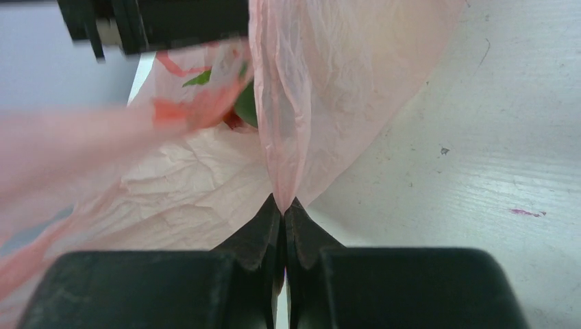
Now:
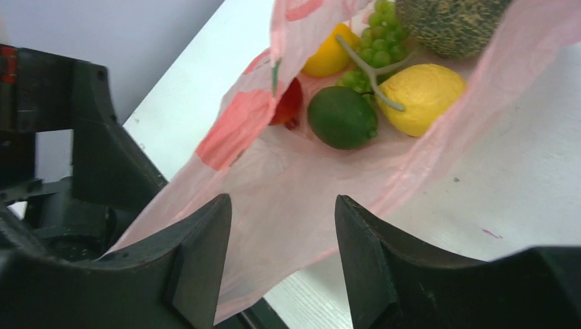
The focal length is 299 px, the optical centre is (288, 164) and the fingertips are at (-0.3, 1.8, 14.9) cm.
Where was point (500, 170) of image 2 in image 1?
[501, 111]
